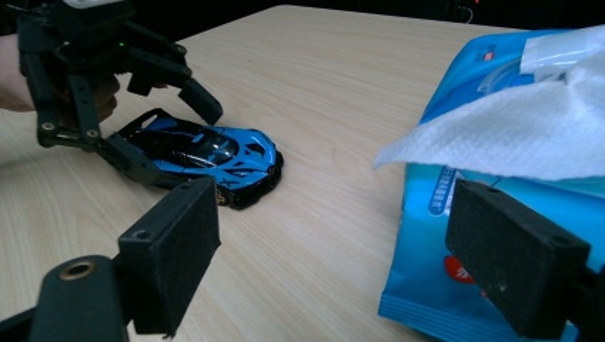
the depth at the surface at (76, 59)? 0.210 m
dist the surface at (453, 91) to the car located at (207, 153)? 0.180 m
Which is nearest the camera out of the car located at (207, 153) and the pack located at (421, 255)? The pack
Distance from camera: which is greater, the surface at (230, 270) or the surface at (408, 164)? The surface at (230, 270)
